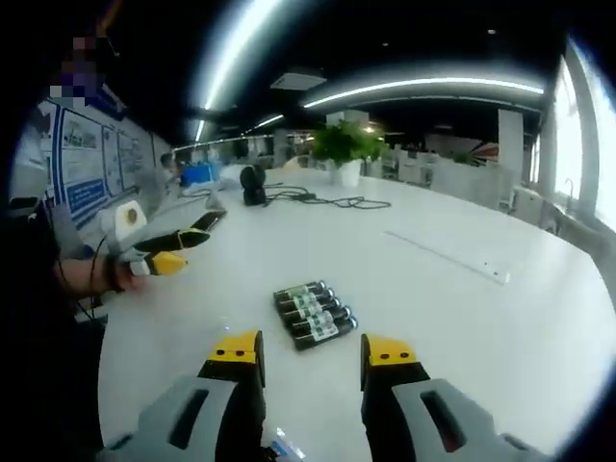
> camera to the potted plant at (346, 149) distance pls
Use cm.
80.1 centimetres
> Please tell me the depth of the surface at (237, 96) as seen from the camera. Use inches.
149.3 inches
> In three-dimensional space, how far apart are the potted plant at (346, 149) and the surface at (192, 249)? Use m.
0.700 metres
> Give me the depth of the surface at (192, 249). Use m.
0.384 metres
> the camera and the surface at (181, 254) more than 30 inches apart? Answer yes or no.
no
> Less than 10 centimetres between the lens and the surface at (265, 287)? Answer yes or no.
no
